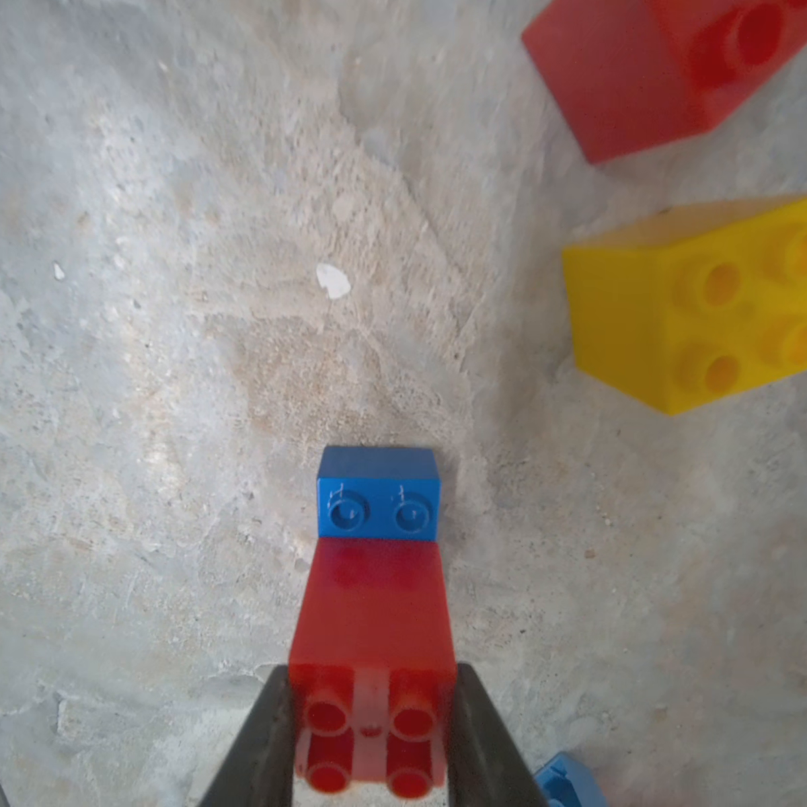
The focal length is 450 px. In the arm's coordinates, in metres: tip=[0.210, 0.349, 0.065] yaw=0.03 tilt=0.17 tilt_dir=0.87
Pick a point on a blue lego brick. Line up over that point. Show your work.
Blue lego brick: at (378, 485)
Where the gripper would land: (374, 683)
Gap right in the image ≈ 0.005 m
Gap up in the image ≈ 0.027 m
Image right, in the arm's axes = (cos(yaw), sin(yaw)) = (cos(0.03), sin(0.03)) = (1.000, 0.030)
Image up, in the arm's axes = (-sin(yaw), cos(yaw)) = (-0.030, 1.000)
Move = gap right × image right + gap up × image up = 0.005 × (1.000, 0.030) + 0.027 × (-0.030, 1.000) = (0.004, 0.027) m
Target = tip + move = (0.210, 0.349) + (0.004, 0.027) = (0.214, 0.376) m
Distance to move = √(0.004² + 0.027²) = 0.027 m
Lined up before the move (within 0.02 m)? 0.027 ≥ 0.02, so no
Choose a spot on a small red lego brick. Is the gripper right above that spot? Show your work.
Small red lego brick: at (651, 68)
Where the gripper would land: (374, 683)
Gap right in the image ≈ 0.050 m
Gap up in the image ≈ 0.108 m
Image right, in the arm's axes = (cos(yaw), sin(yaw)) = (cos(0.03), sin(0.03)) = (1.000, 0.030)
Image up, in the arm's axes = (-sin(yaw), cos(yaw)) = (-0.030, 1.000)
Move = gap right × image right + gap up × image up = 0.050 × (1.000, 0.030) + 0.108 × (-0.030, 1.000) = (0.047, 0.110) m
Target = tip + move = (0.210, 0.349) + (0.047, 0.110) = (0.257, 0.459) m
Distance to move = √(0.047² + 0.110²) = 0.120 m
Lined up (within 0.02 m)? 0.120 ≥ 0.02, so no
